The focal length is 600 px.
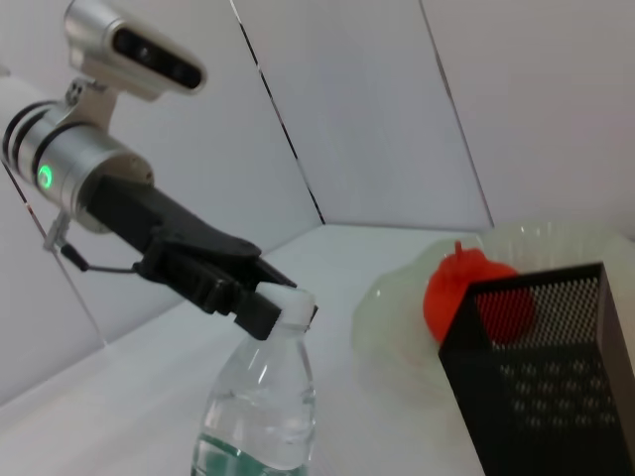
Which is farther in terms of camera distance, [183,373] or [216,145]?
[216,145]

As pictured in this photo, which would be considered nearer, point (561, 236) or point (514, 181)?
point (561, 236)

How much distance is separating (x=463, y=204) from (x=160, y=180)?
1.516ft

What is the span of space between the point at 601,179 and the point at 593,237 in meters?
0.087

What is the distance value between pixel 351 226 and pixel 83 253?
1.336ft

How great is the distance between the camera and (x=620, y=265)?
18.57 inches

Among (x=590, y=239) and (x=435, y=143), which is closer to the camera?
(x=590, y=239)

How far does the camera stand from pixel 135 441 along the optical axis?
0.574 metres

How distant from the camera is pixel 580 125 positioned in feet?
1.781

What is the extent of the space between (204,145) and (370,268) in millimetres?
355

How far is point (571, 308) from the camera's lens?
326 mm

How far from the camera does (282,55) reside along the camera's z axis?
89.0 centimetres

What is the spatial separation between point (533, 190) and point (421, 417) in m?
0.298

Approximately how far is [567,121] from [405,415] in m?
0.306

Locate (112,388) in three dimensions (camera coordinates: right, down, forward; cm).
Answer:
(-25.2, 17.8, 72.2)

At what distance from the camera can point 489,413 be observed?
29.4cm

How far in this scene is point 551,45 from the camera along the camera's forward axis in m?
0.528

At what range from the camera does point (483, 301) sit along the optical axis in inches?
13.64

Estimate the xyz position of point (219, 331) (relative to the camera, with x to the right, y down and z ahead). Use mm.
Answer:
(-132, 117, 763)

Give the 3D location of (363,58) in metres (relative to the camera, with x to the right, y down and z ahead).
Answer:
(0.048, -0.223, 0.742)

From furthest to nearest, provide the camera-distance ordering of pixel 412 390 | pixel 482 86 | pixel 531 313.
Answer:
pixel 482 86, pixel 412 390, pixel 531 313

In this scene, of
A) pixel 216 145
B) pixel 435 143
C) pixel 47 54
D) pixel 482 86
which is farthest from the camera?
pixel 216 145

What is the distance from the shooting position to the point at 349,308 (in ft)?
2.190
